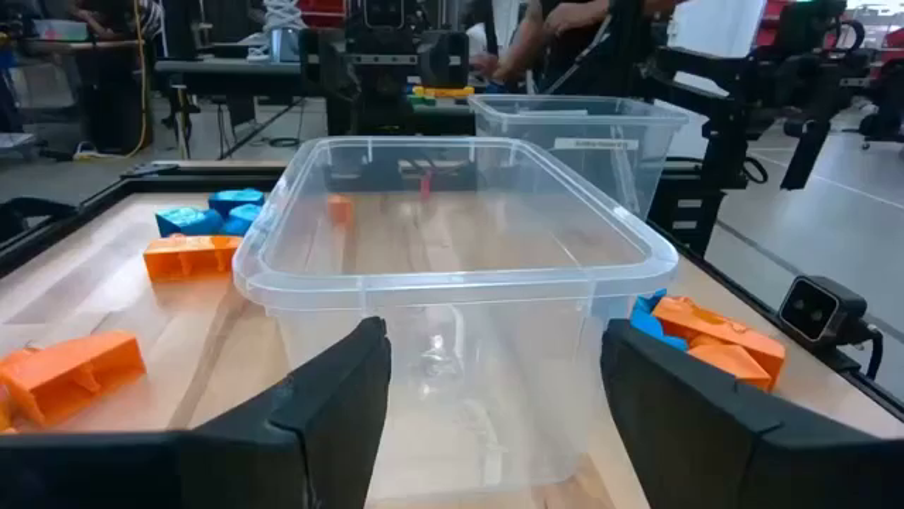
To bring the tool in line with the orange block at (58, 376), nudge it left.
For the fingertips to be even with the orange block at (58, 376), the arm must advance 144 mm.
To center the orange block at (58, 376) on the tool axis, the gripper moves 259 mm to the left and 111 mm down.
